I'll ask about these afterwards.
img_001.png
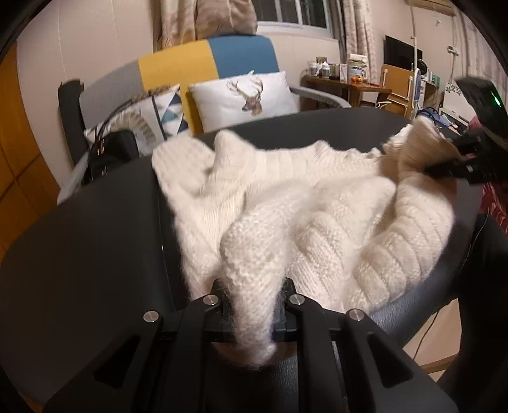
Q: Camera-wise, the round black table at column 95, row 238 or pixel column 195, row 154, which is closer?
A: That would be the round black table at column 95, row 238.
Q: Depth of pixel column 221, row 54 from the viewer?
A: It's roughly 77.0 centimeters from the lens.
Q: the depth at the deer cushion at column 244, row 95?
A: I'd estimate 80.2 centimeters.
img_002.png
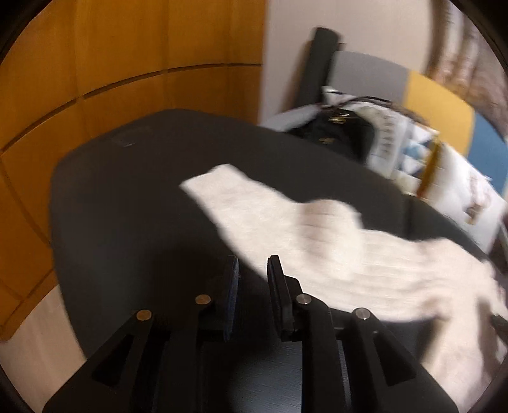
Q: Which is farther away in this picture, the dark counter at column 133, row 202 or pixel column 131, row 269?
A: That would be the dark counter at column 133, row 202.
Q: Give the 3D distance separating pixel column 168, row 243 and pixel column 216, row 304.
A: The distance is about 14.9 centimeters.
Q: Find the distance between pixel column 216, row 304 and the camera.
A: I'd estimate 7.5 centimeters.
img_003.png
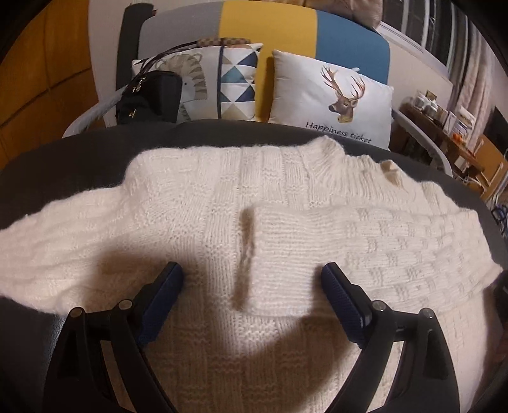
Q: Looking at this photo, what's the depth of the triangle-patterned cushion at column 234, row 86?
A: The depth is 53.9 centimeters.
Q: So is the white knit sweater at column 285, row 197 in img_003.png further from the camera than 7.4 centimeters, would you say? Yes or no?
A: yes
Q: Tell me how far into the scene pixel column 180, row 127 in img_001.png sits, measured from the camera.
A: Around 77.4 centimeters.
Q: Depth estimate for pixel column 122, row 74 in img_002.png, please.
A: About 44.8 centimeters from the camera.
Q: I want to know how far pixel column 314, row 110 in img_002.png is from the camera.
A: Pixel column 314, row 110 in img_002.png sits about 72.8 centimeters away.
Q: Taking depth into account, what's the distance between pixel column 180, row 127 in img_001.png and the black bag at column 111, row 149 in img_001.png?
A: Somewhere around 32.1 centimeters.
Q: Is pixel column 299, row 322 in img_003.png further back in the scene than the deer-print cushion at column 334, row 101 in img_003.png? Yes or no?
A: no
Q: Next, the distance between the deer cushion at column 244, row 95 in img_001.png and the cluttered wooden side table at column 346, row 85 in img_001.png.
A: Around 71.5 centimeters, point to point.
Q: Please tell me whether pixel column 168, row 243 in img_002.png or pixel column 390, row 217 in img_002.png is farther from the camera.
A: Pixel column 390, row 217 in img_002.png sits farther back.
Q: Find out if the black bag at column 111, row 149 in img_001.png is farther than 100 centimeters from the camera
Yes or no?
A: no
